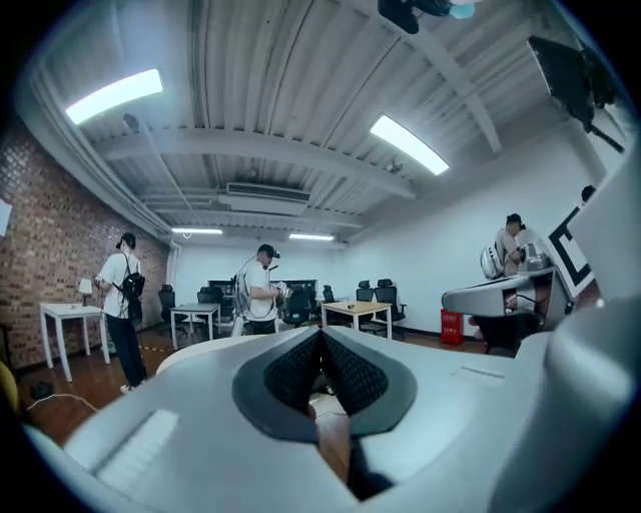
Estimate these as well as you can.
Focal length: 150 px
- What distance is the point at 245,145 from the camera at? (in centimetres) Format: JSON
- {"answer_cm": 147.5}
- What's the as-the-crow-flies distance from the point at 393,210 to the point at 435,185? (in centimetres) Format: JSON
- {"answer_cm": 110.4}
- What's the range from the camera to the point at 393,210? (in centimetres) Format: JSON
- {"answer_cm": 324.8}
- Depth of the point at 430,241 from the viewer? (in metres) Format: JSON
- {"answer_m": 2.539}
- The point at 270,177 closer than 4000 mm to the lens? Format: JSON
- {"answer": true}
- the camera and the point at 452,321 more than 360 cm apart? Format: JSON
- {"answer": false}
